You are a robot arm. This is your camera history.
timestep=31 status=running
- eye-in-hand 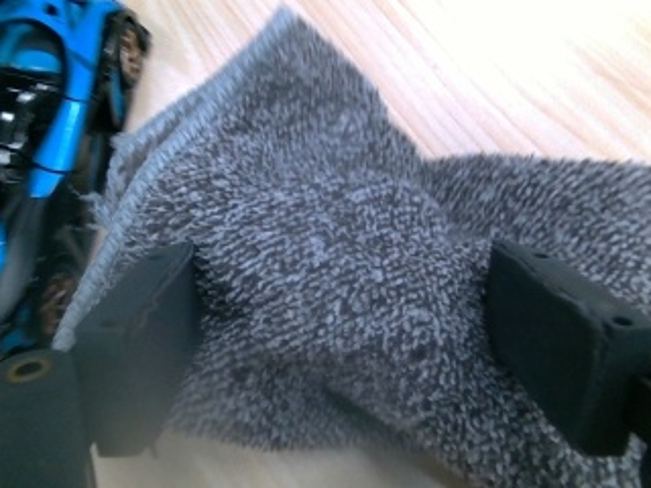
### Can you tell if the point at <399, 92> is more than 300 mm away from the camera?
Nope.

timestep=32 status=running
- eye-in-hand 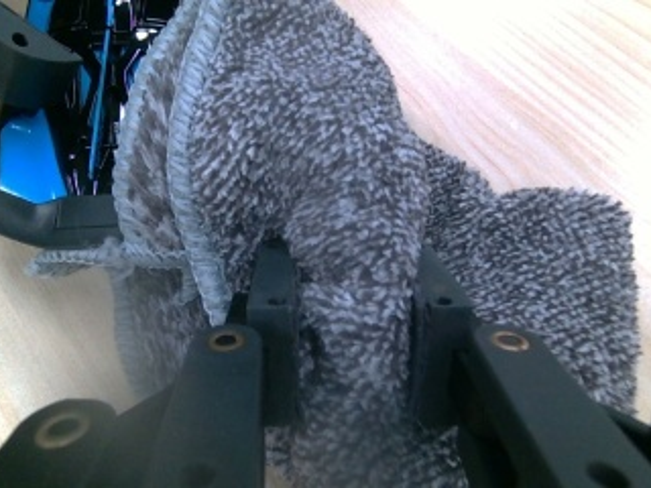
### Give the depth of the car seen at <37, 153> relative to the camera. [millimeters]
Roughly 106 mm.

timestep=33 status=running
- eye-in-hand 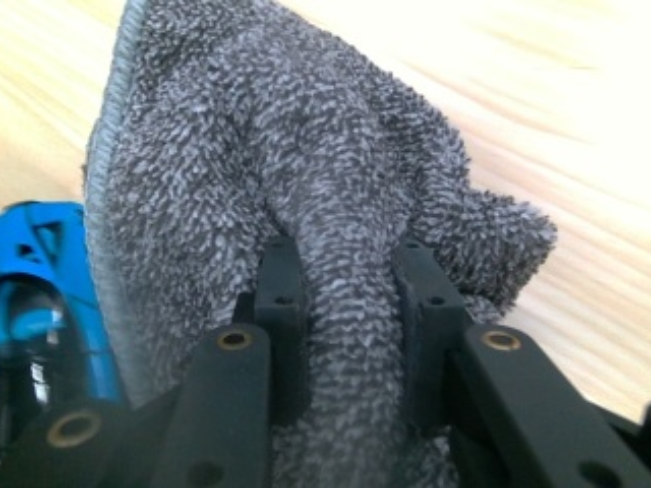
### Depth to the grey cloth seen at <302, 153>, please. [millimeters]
Roughly 99 mm.

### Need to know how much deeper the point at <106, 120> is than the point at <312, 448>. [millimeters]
Roughly 28 mm.

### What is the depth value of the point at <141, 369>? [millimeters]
Roughly 90 mm.

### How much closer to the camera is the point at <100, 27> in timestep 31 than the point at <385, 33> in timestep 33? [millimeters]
52 mm.

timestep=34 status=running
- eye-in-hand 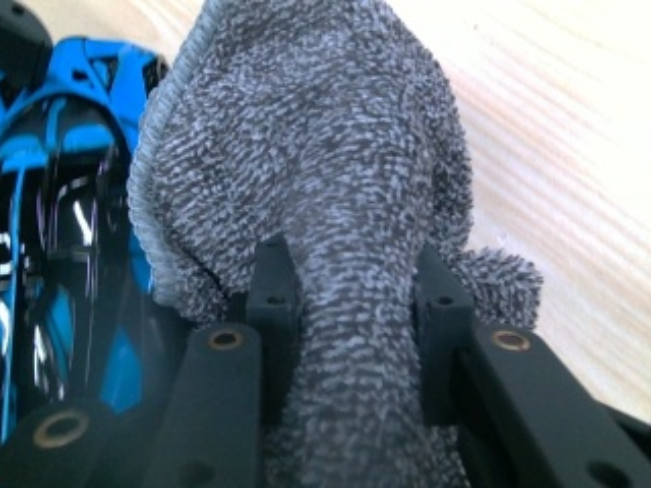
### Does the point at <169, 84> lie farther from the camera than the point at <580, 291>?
Nope.

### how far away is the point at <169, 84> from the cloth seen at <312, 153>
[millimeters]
Roughly 34 mm.

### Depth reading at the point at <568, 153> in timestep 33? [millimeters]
Roughly 164 mm.

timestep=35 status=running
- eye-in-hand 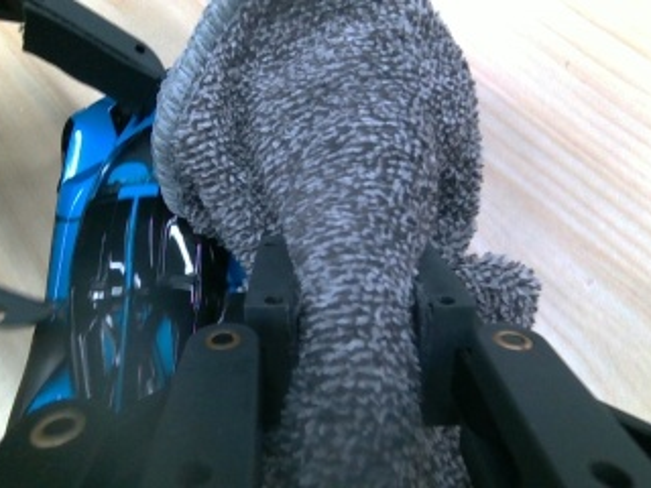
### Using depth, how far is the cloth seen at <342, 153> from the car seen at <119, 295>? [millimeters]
Roughly 68 mm.

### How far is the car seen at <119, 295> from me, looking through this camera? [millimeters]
Roughly 107 mm.

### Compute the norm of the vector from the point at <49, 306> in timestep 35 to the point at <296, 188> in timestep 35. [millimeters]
Roughly 72 mm.

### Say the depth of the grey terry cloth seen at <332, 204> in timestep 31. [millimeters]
Roughly 101 mm.

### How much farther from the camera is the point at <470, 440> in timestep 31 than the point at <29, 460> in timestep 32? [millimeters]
43 mm.

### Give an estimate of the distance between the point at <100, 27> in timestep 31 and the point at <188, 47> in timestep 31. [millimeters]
Roughly 37 mm.

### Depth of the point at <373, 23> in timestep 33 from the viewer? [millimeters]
Roughly 194 mm.

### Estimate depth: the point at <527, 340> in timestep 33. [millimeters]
Roughly 70 mm.

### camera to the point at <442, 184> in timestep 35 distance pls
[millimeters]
Roughly 94 mm.

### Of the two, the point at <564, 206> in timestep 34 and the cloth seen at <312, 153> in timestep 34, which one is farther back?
The point at <564, 206> in timestep 34.

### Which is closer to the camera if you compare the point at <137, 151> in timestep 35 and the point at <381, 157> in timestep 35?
The point at <381, 157> in timestep 35.

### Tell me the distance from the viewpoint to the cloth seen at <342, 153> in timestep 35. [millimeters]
Roughly 80 mm.

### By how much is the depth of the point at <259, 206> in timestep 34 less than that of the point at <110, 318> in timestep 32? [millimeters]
33 mm.

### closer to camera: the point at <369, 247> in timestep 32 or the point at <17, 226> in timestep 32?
The point at <369, 247> in timestep 32.

